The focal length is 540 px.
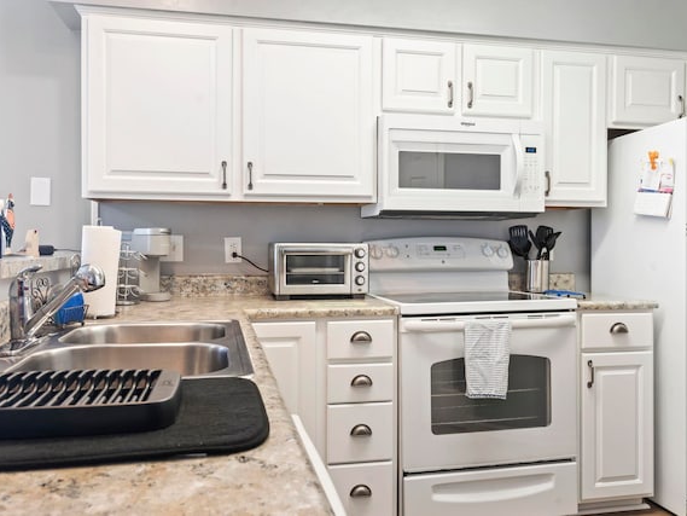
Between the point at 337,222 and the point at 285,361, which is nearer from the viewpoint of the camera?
the point at 285,361

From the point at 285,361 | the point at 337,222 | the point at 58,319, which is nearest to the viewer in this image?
the point at 58,319

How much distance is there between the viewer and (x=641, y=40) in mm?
2688

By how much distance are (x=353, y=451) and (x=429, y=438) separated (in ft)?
0.96

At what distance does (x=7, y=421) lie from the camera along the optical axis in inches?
24.6

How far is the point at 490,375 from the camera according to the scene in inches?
79.6

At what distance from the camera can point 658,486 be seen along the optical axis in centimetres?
232

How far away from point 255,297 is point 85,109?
1025 millimetres

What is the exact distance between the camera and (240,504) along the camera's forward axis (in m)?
0.49

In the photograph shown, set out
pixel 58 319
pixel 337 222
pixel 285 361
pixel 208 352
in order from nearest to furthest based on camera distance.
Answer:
pixel 208 352
pixel 58 319
pixel 285 361
pixel 337 222

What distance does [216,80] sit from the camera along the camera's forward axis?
2.21 metres

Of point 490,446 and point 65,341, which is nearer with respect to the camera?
point 65,341

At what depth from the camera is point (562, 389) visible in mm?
2173

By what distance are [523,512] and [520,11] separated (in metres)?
2.26

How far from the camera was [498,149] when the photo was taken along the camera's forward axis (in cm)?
239

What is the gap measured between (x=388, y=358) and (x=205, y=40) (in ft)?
4.80

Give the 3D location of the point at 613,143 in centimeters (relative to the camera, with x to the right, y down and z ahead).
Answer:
(130, -55, 260)

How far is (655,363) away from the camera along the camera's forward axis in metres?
2.36

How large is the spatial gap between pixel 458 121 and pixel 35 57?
6.08ft

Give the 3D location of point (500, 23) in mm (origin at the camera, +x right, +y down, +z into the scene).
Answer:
(756, -1127, 2607)

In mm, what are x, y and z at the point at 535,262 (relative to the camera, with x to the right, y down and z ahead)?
(932, 24, 2630)

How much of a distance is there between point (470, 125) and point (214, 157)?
111cm
